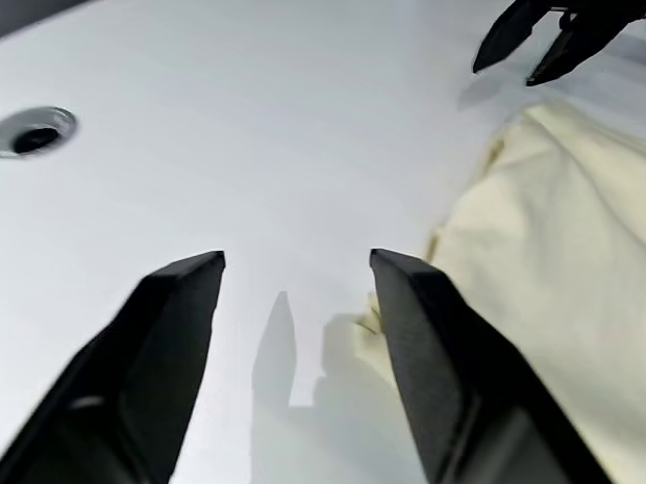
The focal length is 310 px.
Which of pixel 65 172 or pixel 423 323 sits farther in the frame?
pixel 65 172

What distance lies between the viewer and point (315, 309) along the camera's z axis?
171mm

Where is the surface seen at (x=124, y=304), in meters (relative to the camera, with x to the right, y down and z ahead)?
(-0.042, 0.013, 0.066)

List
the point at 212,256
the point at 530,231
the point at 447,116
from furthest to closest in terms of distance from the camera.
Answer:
1. the point at 447,116
2. the point at 530,231
3. the point at 212,256

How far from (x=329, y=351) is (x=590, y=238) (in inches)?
6.89

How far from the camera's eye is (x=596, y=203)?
209mm

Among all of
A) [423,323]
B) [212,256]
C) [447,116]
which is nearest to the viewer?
[423,323]

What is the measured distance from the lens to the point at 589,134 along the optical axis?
25.6cm

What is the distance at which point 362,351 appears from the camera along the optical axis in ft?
0.514

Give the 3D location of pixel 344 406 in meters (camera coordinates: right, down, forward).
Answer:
(0.010, 0.076, 0.143)

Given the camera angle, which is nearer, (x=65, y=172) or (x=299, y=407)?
(x=299, y=407)

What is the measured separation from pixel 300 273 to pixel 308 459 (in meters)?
0.092

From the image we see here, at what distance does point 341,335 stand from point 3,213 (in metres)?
0.224

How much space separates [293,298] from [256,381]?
4.7cm

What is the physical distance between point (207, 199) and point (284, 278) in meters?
0.084

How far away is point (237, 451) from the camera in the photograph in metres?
0.130

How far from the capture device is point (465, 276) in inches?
7.06

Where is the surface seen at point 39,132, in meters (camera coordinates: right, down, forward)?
(-0.225, -0.087, 0.250)

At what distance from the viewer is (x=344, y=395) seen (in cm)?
14.6

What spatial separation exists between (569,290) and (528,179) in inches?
3.29

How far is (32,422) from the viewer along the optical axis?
4.5 cm

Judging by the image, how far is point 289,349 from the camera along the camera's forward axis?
157mm
